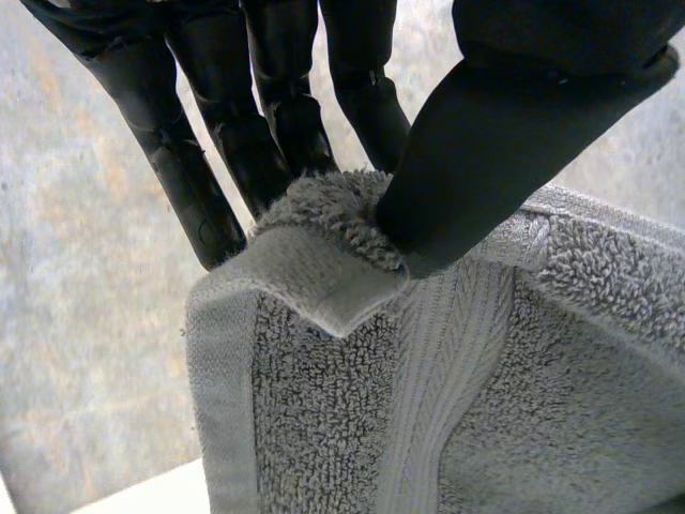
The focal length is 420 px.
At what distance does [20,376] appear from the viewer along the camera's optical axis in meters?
0.588

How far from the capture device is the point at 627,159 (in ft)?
2.607

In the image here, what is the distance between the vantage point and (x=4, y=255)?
0.584 meters

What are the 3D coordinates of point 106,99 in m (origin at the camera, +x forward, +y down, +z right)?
(0.608, -0.236, -0.346)

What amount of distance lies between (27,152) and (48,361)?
0.979 ft

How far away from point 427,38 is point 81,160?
1.905ft

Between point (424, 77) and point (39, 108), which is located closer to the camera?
point (39, 108)

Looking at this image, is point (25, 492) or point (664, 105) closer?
point (25, 492)

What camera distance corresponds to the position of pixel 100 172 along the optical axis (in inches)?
23.91

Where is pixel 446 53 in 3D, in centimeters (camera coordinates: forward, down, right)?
(71.7, -35.7, 17.7)

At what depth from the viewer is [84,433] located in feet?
1.981

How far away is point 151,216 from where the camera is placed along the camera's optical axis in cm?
62.2

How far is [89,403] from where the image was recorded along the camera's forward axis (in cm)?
60.6

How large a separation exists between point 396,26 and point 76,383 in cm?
74.9

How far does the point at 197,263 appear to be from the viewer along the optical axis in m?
0.637

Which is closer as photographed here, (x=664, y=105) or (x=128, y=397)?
(x=128, y=397)

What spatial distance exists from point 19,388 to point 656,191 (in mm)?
1132

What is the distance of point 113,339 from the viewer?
613mm

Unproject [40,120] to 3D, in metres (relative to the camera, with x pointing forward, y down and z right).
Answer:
(0.591, -0.199, -0.431)

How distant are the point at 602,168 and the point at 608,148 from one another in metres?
0.042

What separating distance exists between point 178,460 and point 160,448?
0.034 metres
